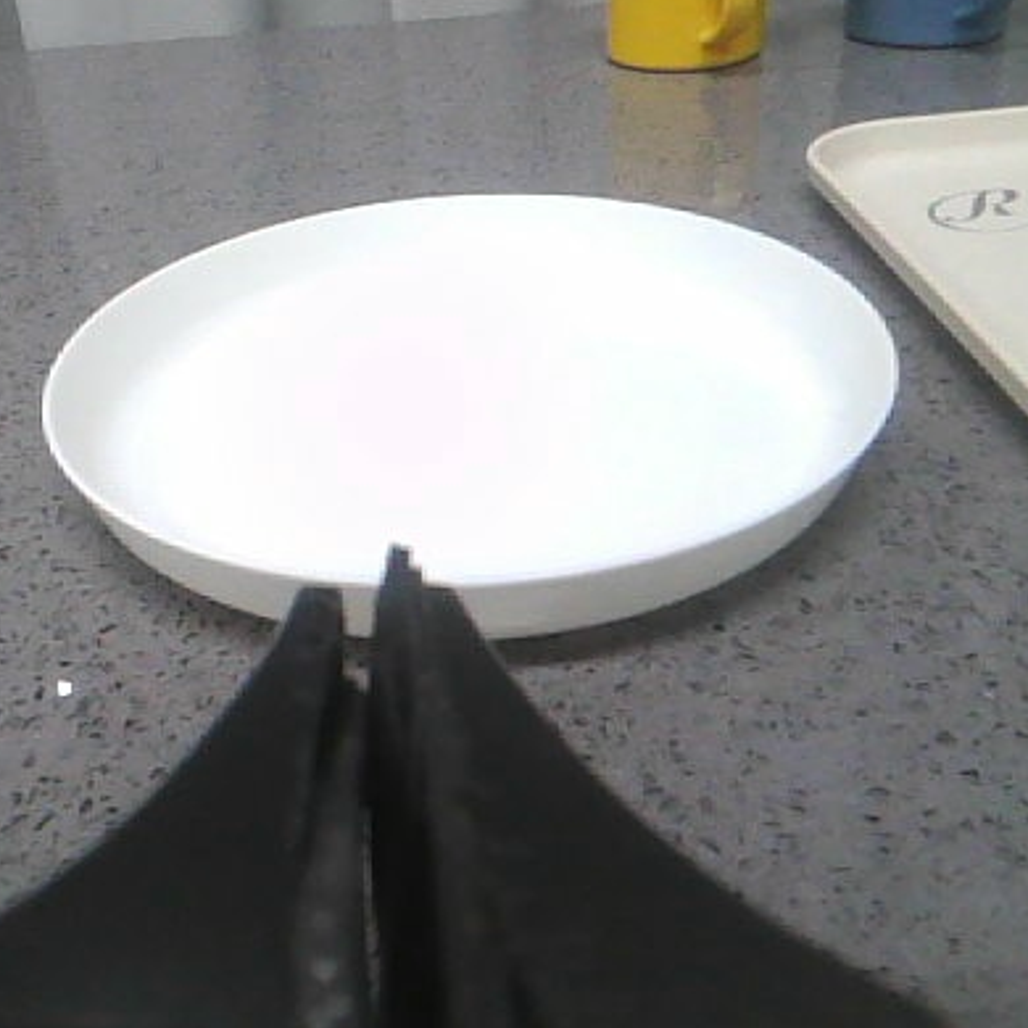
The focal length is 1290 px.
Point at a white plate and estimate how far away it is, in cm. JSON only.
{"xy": [594, 404], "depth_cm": 29.5}
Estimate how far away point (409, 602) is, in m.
0.114
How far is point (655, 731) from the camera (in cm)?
20.4
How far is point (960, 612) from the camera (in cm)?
22.3
